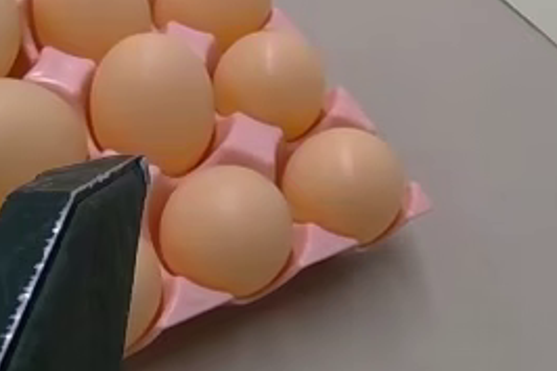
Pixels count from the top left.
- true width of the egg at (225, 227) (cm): 3.8
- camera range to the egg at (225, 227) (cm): 23.5
